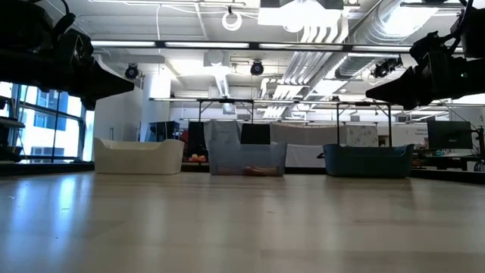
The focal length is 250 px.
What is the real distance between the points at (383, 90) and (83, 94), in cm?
54.5
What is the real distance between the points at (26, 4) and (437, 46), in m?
0.662
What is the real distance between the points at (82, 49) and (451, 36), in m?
0.621
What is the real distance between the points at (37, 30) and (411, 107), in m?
0.689
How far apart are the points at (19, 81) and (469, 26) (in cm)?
73.7
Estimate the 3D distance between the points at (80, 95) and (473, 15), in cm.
67.9
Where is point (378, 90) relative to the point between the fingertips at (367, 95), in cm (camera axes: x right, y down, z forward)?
1.3, -0.6, -1.5
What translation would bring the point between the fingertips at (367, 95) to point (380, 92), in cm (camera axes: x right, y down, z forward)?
1.6, -0.3, -1.7
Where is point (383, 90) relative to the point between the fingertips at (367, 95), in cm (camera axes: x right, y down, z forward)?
1.9, -0.5, -1.9
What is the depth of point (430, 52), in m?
0.355
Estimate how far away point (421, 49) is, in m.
0.420
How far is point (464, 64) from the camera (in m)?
0.394
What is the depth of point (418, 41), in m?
0.422
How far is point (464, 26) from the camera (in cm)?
41.0
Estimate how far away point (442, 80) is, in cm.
34.7
